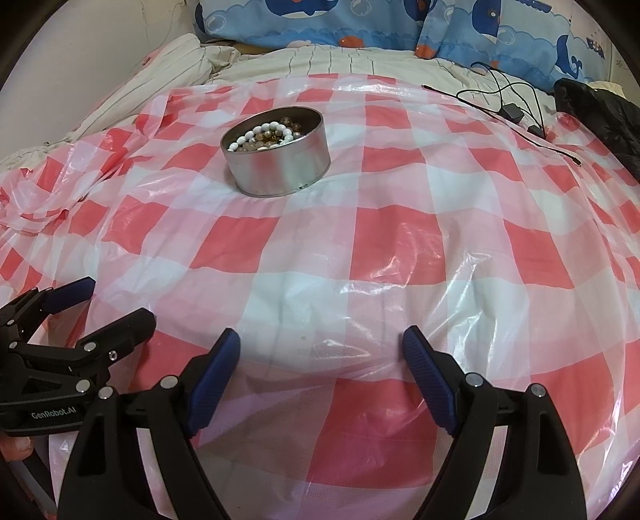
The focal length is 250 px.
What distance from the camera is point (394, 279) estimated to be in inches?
5.14

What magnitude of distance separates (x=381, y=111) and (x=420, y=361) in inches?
12.24

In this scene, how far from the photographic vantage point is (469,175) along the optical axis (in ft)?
0.56

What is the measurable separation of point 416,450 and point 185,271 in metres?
0.17

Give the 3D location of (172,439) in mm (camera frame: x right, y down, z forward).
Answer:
(-40, 46, 46)

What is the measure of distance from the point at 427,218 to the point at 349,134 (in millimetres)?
158

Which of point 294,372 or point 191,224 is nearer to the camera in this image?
point 294,372

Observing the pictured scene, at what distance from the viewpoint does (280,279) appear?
0.14 m

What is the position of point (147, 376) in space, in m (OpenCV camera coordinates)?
(-0.099, 0.061, 0.104)

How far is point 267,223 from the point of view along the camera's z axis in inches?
7.01

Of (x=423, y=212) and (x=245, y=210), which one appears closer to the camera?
(x=423, y=212)

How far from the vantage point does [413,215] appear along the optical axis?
0.15m

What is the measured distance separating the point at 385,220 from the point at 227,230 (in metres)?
0.12

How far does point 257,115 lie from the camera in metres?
0.22

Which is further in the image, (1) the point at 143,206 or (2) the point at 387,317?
(1) the point at 143,206

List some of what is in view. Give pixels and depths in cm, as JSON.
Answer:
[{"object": "tin", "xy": [276, 156], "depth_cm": 17.6}]

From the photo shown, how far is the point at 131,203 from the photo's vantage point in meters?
0.18

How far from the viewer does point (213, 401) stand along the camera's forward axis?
77 mm
